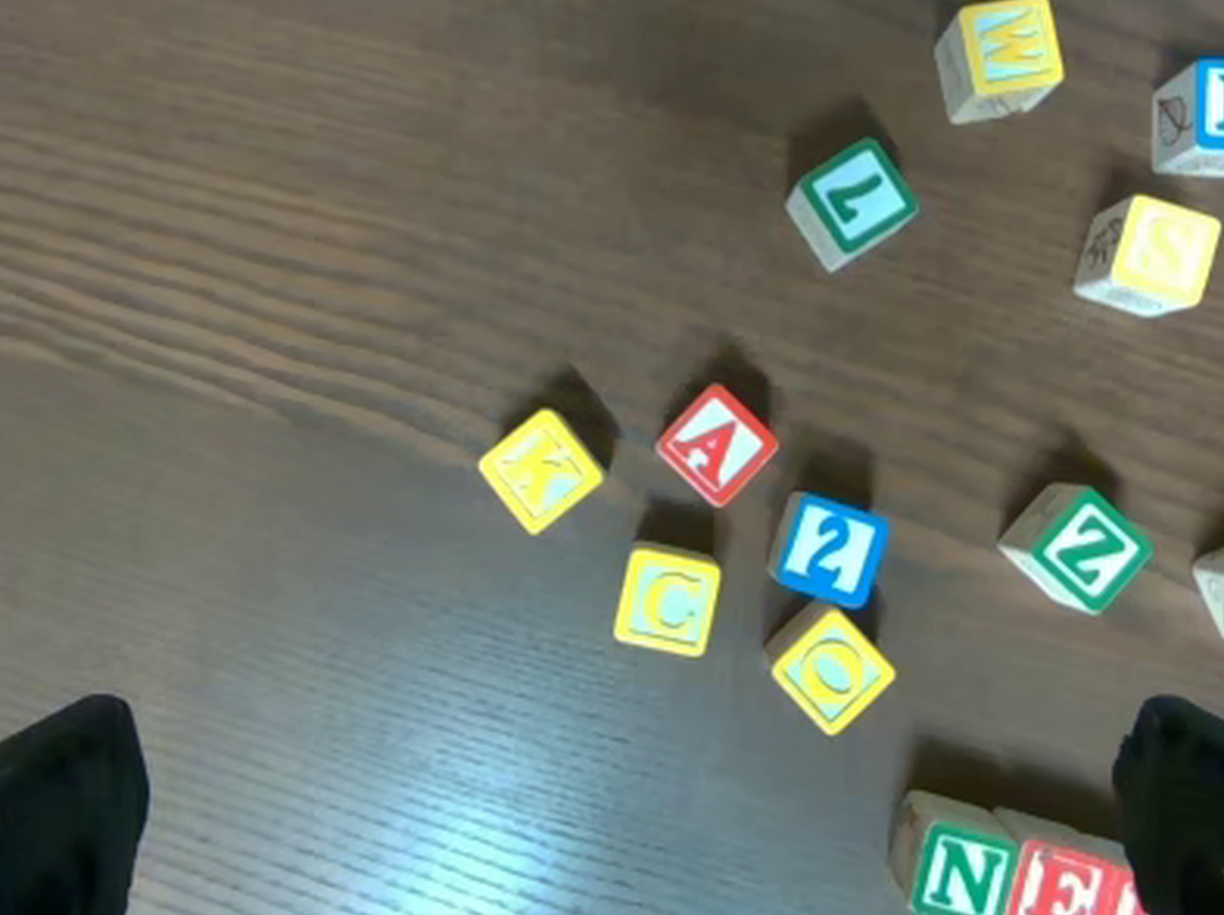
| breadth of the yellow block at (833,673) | 3.5 centimetres. |
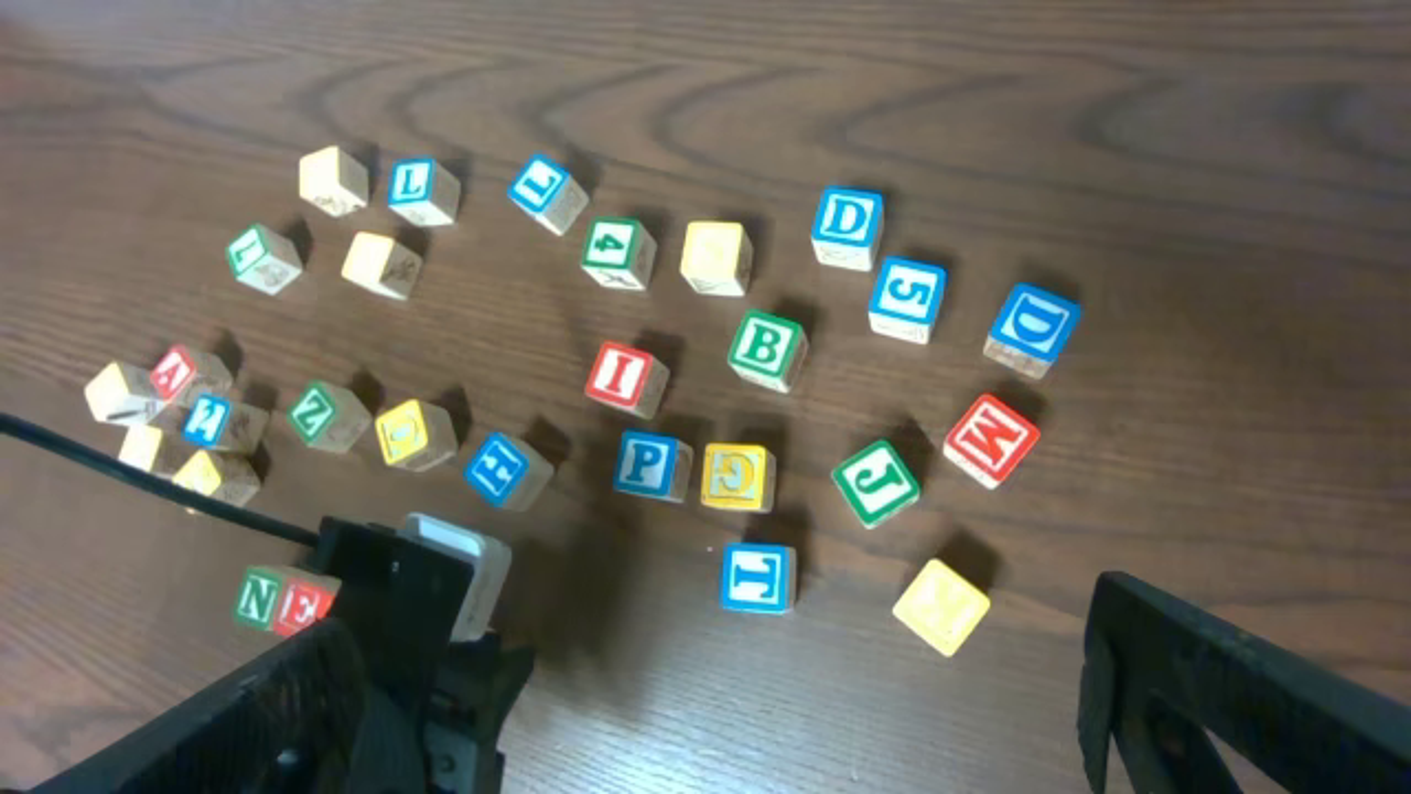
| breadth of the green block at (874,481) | 2.9 centimetres. |
